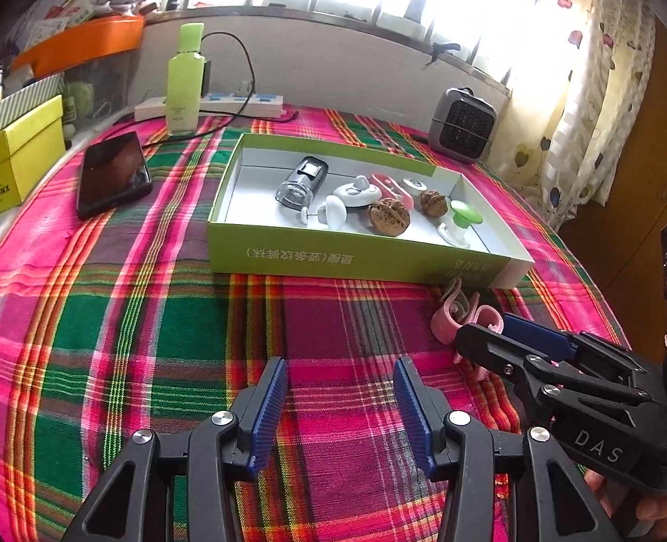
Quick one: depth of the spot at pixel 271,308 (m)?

Approx. 0.148 m.

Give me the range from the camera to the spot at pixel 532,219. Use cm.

Approx. 37.8 cm.

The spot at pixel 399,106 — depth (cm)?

Approx. 59.4 cm.

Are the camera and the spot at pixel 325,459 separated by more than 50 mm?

Yes.

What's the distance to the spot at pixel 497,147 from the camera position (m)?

Approx. 0.661 m.

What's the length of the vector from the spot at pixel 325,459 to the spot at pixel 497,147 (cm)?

Approx. 86.3 cm.

